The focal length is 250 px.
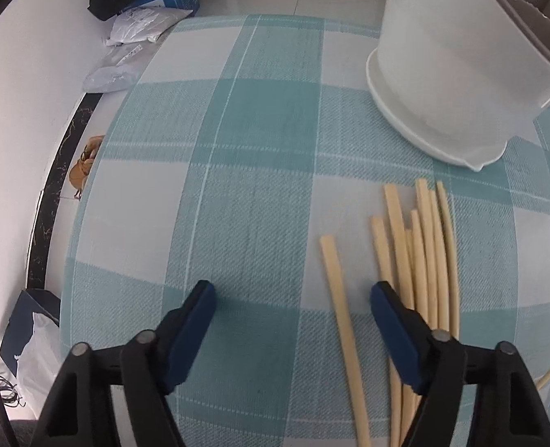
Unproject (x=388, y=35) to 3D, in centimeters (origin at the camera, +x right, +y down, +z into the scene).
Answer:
(5.9, -10.1, 9.7)

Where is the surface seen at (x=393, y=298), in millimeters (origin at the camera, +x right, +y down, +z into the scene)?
(49, 32, 94)

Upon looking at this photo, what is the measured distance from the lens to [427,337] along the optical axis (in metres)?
0.068

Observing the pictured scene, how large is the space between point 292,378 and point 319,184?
0.335 ft

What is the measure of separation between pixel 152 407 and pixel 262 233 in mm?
96

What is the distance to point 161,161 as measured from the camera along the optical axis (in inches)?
5.61

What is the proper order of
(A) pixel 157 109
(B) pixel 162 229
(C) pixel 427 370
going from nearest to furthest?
1. (C) pixel 427 370
2. (B) pixel 162 229
3. (A) pixel 157 109

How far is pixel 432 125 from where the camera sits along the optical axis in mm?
108

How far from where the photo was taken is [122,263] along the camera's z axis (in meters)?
0.128

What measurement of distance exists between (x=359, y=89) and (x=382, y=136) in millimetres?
41

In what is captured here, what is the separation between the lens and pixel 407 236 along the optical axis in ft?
0.393

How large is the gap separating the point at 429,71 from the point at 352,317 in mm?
125

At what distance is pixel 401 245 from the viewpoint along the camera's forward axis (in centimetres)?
11.8

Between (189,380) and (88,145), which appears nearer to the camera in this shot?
(189,380)

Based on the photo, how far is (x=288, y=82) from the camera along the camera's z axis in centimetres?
15.3

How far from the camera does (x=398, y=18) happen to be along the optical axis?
8.0cm

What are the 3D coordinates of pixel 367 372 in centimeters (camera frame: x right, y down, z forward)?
(4.6, 7.6, 10.5)

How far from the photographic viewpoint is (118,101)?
72.0cm

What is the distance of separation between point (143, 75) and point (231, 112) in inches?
3.98

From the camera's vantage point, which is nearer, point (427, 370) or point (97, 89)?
point (427, 370)

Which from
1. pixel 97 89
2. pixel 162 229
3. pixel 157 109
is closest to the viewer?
pixel 162 229

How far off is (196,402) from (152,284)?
0.227 feet

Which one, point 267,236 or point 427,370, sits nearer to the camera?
point 427,370
